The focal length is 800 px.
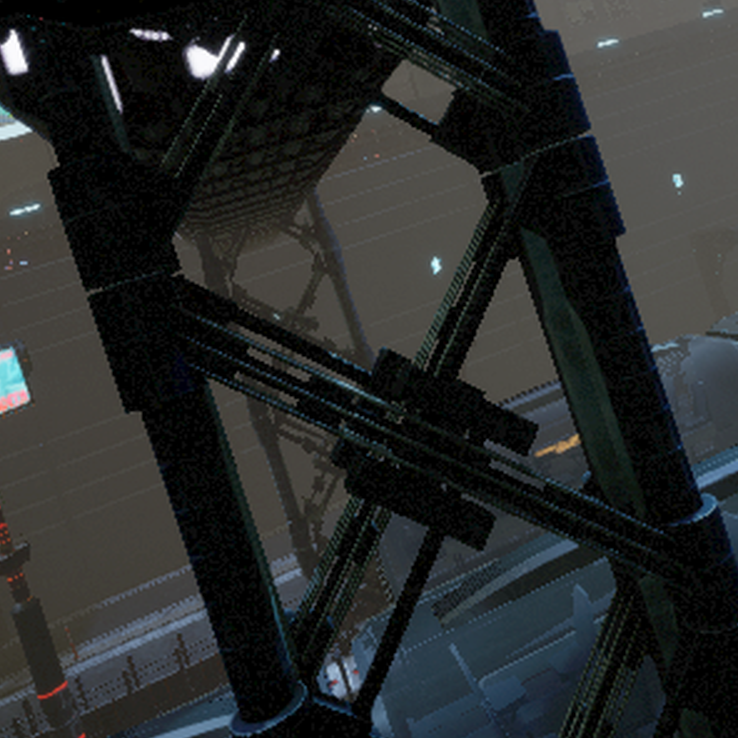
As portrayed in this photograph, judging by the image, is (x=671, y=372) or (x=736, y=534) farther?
(x=671, y=372)

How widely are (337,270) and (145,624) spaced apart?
14861 mm

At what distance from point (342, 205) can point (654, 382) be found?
27231mm

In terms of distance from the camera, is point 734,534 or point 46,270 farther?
point 46,270

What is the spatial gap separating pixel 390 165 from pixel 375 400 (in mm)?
27903

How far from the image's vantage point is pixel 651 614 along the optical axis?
18.9 feet

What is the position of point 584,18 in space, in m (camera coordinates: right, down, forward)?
(12.30, -19.92, 41.66)

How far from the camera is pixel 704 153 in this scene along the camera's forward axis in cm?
3327

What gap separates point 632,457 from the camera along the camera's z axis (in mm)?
5020

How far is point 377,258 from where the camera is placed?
31501mm

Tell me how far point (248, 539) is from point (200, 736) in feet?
14.3

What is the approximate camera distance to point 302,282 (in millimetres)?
31170

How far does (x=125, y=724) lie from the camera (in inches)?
832

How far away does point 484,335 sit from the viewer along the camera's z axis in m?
32.4

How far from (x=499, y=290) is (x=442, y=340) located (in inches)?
1073

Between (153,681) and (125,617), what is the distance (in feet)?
26.4

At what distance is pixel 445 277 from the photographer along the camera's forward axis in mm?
32138

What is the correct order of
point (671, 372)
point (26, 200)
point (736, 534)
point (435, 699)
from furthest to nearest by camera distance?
point (26, 200) → point (671, 372) → point (435, 699) → point (736, 534)

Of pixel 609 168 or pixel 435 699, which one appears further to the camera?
pixel 609 168

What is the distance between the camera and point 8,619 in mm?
31151

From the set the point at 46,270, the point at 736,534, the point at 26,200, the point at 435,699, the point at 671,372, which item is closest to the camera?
the point at 736,534

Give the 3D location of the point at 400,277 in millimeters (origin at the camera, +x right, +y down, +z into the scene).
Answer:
(1335, -3782, 31876)

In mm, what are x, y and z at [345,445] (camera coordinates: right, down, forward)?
(-130, 457, 5559)
